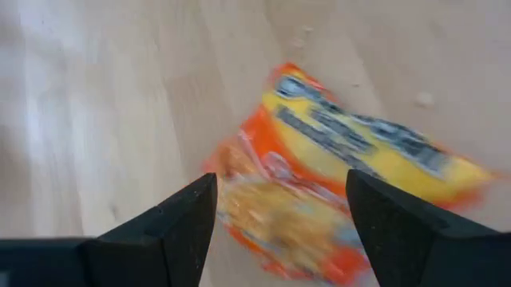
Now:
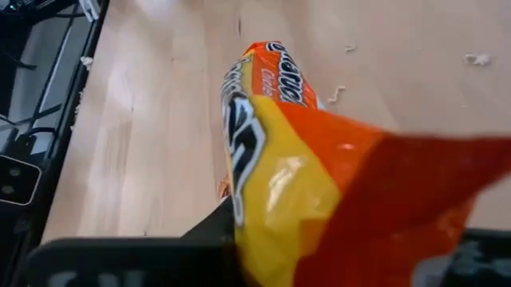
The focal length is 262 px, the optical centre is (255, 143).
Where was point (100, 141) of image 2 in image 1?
[29, 114]
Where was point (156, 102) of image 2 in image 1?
[90, 60]
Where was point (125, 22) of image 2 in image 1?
out of view
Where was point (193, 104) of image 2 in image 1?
[136, 60]
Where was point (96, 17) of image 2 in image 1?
out of view
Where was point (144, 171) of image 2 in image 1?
[94, 147]
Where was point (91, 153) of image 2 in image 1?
[21, 130]
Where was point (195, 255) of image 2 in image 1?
on the gripper
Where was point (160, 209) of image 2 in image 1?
[120, 187]
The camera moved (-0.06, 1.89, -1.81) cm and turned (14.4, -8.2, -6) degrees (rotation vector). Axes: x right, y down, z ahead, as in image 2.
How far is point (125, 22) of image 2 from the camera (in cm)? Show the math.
Same point in image 1: out of view, so can't triangulate
Depth by eye ≈ 39.1 cm
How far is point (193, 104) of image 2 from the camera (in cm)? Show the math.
Same point in image 1: (136, 60)
Lens distortion: small
With the camera's turn undone = (136, 60) rotated by (-14.4, 8.2, 6) degrees = (188, 122)
Parallax in y = 122 - 104 = 18 px
Pixels from centre = 122 - 143 = -21 px
Depth = (focal length * move down - pixels from centre * move ahead) / parallax = (262 * 1.89 - (-21) * (-1.81)) / 18 = (495.18 - 38.01) / 18 = 457.17 / 18 = 25.4 cm
